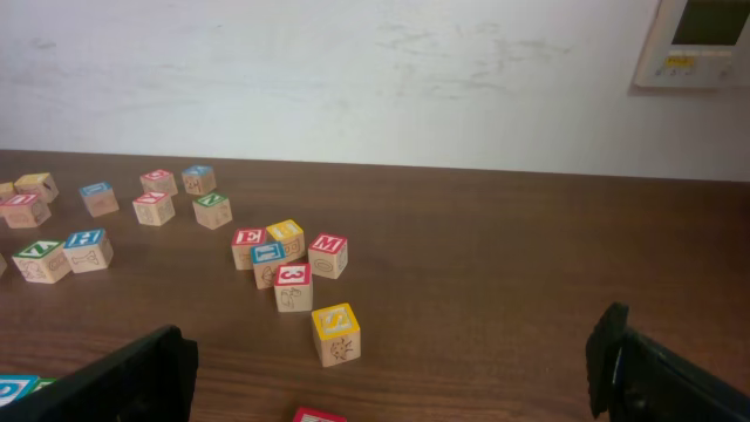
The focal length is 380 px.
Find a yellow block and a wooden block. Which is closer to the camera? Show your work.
Yellow block: at (334, 320), depth ≈ 28.9 cm
Wooden block: at (42, 264), depth ≈ 35.2 cm
Compare the depths: 28.9 < 35.2
Answer: yellow block
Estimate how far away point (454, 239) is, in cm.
44.5
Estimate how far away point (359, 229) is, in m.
0.46
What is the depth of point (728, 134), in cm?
57.4
